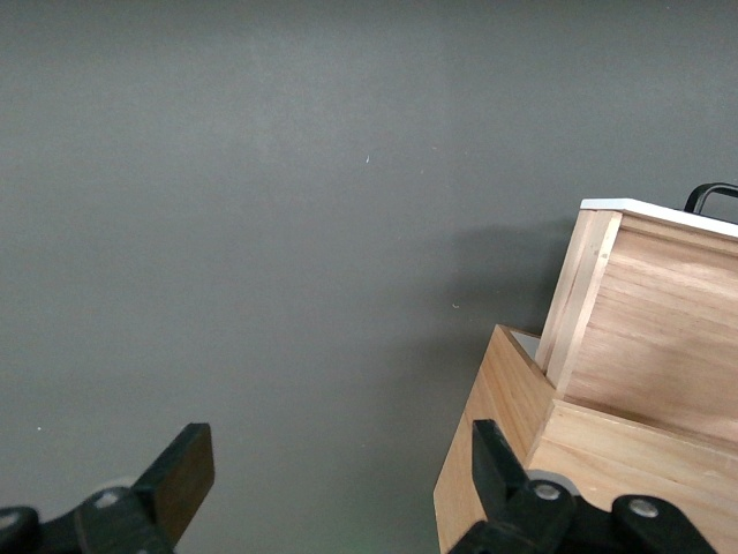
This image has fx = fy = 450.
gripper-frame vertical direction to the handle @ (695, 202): up
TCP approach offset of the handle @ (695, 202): 8.6 in
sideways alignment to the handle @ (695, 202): 11.1 in right
